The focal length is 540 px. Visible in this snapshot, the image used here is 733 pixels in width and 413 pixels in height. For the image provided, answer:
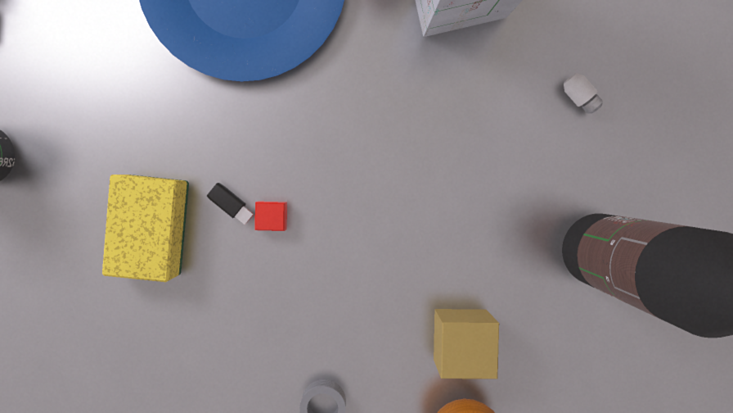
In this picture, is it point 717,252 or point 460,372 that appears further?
point 460,372

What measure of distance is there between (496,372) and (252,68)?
0.38 meters

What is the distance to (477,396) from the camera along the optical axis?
572mm

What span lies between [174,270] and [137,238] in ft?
0.16

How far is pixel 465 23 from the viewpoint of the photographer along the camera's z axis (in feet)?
1.75

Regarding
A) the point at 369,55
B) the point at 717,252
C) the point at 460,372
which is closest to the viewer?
the point at 717,252

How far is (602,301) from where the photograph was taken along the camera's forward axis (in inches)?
22.36

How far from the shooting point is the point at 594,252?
0.49 m

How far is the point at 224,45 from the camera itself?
1.776 ft

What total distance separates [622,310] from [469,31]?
1.090ft

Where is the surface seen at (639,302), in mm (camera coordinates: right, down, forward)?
(214, 75, 422)

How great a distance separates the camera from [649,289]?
0.39 m

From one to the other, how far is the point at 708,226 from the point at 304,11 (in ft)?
1.55

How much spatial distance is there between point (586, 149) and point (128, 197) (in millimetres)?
461

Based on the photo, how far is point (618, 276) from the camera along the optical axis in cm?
44.2

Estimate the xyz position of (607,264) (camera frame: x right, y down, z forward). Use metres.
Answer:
(0.206, 0.049, 0.460)

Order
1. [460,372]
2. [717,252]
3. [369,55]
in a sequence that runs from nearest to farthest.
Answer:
[717,252] < [460,372] < [369,55]

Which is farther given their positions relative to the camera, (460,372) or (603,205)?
(603,205)

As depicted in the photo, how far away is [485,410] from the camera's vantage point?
0.53 m

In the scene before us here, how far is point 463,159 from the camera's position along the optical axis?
55.8cm

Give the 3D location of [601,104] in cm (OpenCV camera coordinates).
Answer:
(23.5, -10.2, 53.8)

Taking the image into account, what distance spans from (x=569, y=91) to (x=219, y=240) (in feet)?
1.27
